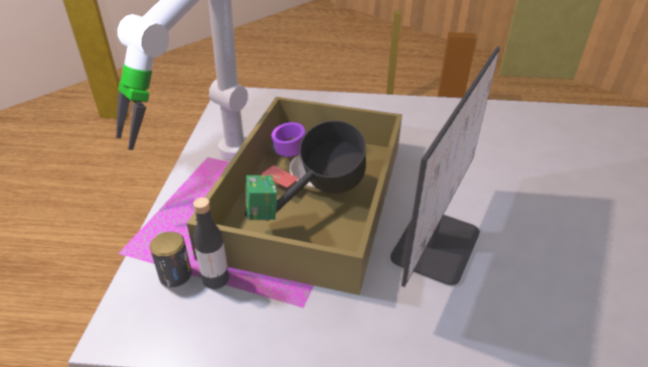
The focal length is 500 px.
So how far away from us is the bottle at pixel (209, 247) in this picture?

1.032 metres

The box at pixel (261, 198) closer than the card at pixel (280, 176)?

yes

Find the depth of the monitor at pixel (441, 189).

1.003 metres

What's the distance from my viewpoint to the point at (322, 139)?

1.356 metres

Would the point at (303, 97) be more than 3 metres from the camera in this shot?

no

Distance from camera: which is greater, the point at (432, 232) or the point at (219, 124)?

the point at (219, 124)

